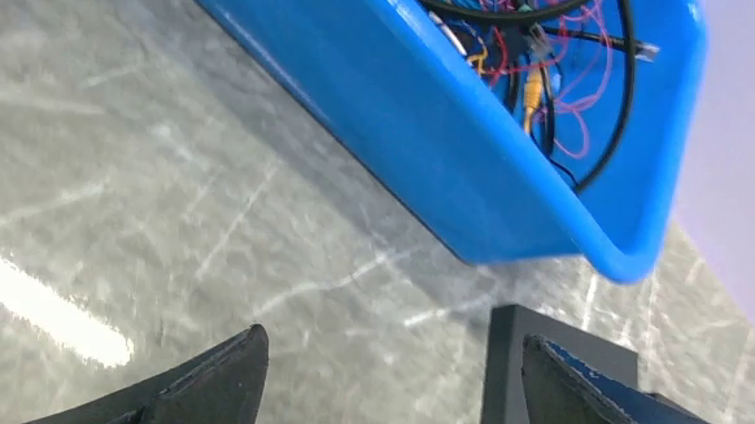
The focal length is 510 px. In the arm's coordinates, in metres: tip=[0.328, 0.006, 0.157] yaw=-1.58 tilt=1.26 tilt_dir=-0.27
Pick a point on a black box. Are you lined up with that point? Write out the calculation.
Black box: pixel (510, 380)
Spot straight below the gripper: (226, 379)
Gap right in the image ≈ 0.182 m
Gap up in the image ≈ 0.011 m
Image right, in the arm's axes = (cos(yaw), sin(yaw)) = (cos(-1.58), sin(-1.58)) = (-0.009, -1.000)
Image up, in the arm's axes = (-sin(yaw), cos(yaw)) = (1.000, -0.009)
Move = gap right × image right + gap up × image up = 0.182 × (-0.009, -1.000) + 0.011 × (1.000, -0.009) = (0.009, -0.182) m
Goal = tip + move = (0.328, 0.006) + (0.009, -0.182) = (0.337, -0.176) m
Distance to move = √(0.009² + (-0.182)²) = 0.182 m
Lined up (within 0.02 m)? 0.182 ≥ 0.02, so no
